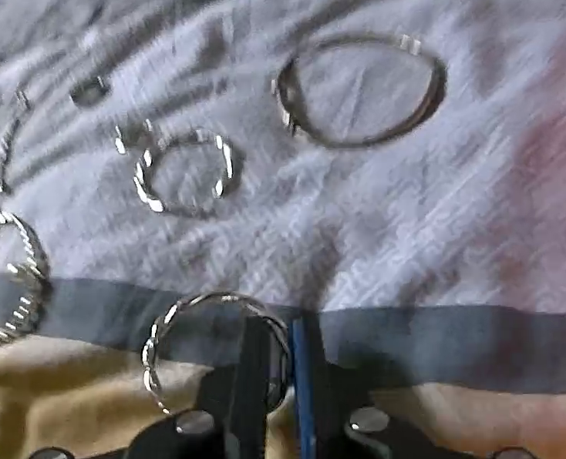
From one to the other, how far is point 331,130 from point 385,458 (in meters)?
0.126

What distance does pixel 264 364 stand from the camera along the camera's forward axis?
0.323ft

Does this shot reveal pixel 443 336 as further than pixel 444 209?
No

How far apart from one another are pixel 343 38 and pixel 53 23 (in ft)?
0.868

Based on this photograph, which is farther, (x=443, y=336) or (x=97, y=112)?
(x=97, y=112)

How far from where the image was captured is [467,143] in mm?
150

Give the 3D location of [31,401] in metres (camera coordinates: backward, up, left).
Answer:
(-0.137, -0.059, 0.085)

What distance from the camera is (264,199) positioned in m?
0.162

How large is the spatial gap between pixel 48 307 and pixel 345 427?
12.5cm

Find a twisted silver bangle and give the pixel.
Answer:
(203, 304)

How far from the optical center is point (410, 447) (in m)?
0.075

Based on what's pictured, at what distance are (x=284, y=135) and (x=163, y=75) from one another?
8.4 cm

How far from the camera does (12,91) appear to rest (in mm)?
276

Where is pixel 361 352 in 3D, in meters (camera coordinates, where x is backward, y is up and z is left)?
(-0.120, -0.032, -0.020)

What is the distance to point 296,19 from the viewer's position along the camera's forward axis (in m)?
0.218

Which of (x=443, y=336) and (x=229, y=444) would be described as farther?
(x=443, y=336)

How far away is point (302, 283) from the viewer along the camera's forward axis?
0.138m

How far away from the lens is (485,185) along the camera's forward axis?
13.8 centimetres
